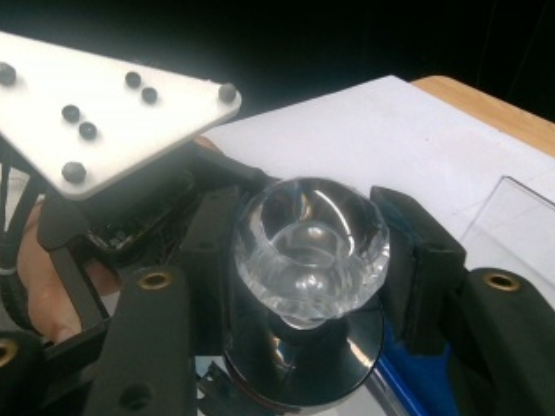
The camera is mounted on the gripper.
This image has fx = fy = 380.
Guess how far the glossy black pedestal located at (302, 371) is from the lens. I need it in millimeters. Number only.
91
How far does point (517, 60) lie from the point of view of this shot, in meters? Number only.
1.308
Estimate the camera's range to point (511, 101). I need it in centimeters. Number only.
139.9
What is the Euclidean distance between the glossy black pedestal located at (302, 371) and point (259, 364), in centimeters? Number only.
1.0
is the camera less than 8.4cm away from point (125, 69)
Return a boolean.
false
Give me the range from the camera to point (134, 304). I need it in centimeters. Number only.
6.3
